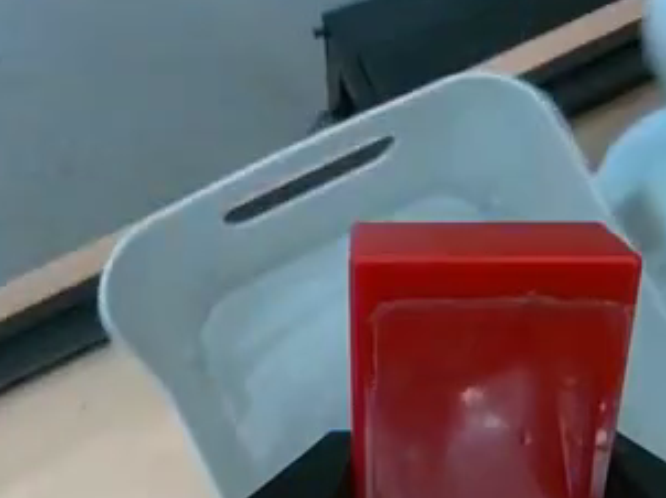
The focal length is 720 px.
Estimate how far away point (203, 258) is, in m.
0.234
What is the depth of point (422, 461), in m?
0.089
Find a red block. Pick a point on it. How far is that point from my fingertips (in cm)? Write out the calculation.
Where the fingertips would meet: at (467, 462), depth: about 11.0 cm
Red block: at (490, 300), depth: about 8.2 cm
Ahead = object depth - fingertip depth = 8.2 - 11.0 = -2.8 cm
Right of the fingertips: about 0.0 cm
Down from the fingertips: about -2.3 cm
Total distance = sqrt(ahead^2 + right^2 + down^2) = sqrt((-2.8)^2 + 0.0^2 + (-2.3)^2) = 3.6 cm
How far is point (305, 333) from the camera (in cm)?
26.7
